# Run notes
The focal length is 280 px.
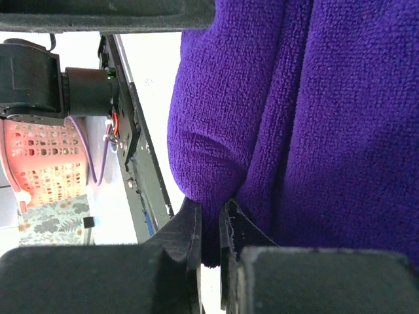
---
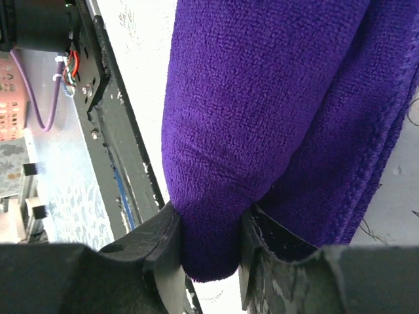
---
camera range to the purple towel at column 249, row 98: 9.2 cm
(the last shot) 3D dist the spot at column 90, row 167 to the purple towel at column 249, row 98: 32.0 cm
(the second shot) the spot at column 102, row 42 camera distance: 29.1 cm
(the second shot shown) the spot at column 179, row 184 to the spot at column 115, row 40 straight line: 21.5 cm
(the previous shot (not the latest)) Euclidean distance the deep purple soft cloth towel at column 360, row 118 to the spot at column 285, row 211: 4.5 cm
